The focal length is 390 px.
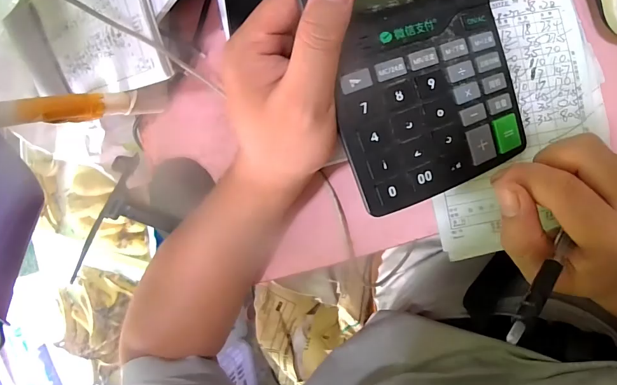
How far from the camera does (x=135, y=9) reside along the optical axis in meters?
0.249

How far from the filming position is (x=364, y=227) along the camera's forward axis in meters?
0.307

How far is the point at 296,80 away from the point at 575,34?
0.193m

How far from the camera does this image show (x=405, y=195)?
229 mm

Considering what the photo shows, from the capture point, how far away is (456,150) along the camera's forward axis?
22.7 cm

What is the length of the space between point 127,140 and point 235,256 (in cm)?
19.6

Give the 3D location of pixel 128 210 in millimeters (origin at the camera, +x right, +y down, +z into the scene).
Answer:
(-156, 17, 314)

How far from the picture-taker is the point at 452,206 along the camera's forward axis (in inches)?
10.51

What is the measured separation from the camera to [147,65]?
0.898 ft

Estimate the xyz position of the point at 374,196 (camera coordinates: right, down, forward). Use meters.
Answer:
(0.039, 0.002, 0.227)

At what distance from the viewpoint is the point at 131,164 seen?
0.316 m

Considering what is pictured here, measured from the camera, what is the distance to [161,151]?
0.372 m

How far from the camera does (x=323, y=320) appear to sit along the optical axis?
85.0 centimetres

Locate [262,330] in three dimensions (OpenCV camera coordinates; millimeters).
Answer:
(-113, 317, 864)
